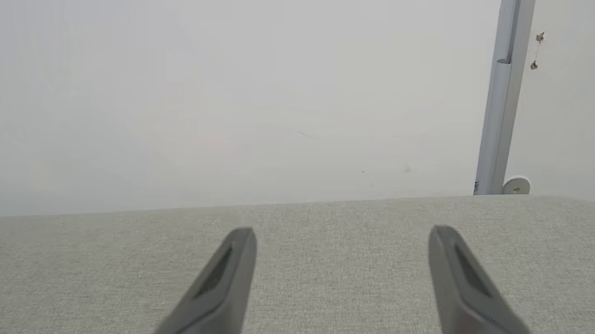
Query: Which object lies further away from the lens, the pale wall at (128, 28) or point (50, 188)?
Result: Point (50, 188).
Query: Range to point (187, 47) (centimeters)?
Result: Roughly 54 centimeters.
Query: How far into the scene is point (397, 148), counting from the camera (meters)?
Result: Roughly 0.59 meters.
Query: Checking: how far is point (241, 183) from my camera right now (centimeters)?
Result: Roughly 62 centimeters.
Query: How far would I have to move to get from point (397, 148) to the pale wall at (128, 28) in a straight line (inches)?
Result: Roughly 15 inches.
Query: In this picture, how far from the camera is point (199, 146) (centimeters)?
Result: Roughly 60 centimeters.
